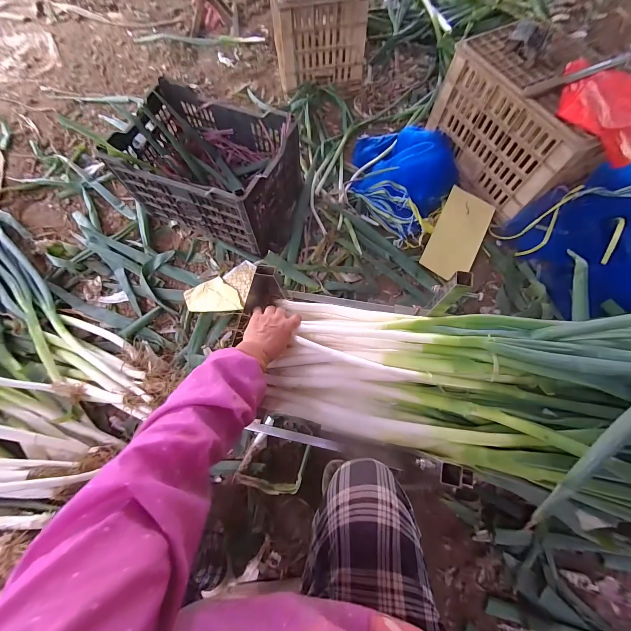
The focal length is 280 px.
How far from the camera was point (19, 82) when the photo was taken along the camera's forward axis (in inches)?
48.84

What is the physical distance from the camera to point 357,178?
0.993 meters

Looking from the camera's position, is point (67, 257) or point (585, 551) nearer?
point (585, 551)

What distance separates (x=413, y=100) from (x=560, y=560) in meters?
1.537

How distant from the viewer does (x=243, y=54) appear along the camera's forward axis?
1267 mm

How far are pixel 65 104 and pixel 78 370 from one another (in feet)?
3.900

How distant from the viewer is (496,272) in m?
0.884

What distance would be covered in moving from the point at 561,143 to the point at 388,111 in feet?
2.190

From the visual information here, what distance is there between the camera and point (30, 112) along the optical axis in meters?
1.171

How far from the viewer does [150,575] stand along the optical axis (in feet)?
0.644

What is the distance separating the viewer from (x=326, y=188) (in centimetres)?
100.3

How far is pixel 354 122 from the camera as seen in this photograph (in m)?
1.132

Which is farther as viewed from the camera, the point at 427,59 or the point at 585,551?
the point at 427,59

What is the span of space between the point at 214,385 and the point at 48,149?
1369 millimetres

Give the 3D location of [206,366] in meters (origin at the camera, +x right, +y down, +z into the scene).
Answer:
(-0.145, 0.068, 0.373)

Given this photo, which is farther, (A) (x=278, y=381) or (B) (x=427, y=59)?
(B) (x=427, y=59)

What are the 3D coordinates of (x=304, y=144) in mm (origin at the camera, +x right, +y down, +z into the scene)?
(-41, -660, 1081)

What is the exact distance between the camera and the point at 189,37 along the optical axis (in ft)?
4.396

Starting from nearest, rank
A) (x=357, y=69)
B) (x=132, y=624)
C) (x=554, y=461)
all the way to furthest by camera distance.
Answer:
(x=132, y=624), (x=554, y=461), (x=357, y=69)

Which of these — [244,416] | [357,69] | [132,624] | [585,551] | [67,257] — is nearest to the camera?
[132,624]

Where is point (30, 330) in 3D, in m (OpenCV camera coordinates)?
(-0.780, 0.040, 0.769)

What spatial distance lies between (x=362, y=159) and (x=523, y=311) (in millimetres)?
762

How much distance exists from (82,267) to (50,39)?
138.7cm
